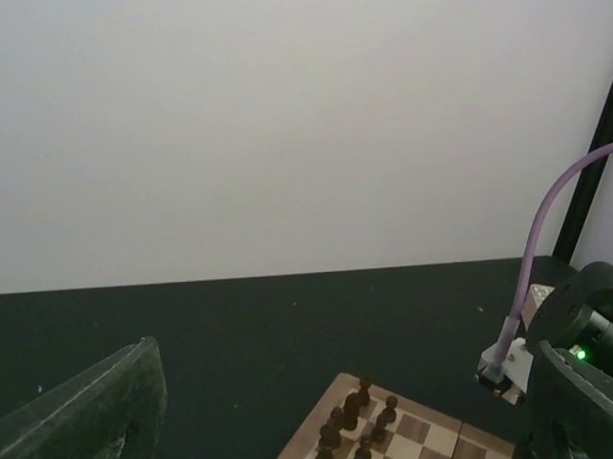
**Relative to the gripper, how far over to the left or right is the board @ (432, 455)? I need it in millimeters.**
Should be 80 millimeters right.

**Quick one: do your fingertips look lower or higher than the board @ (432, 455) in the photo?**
The fingertips are higher in the photo.

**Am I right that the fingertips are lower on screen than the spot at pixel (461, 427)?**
No.

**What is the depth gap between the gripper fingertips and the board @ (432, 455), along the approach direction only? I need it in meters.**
The board @ (432, 455) is 0.242 meters ahead.

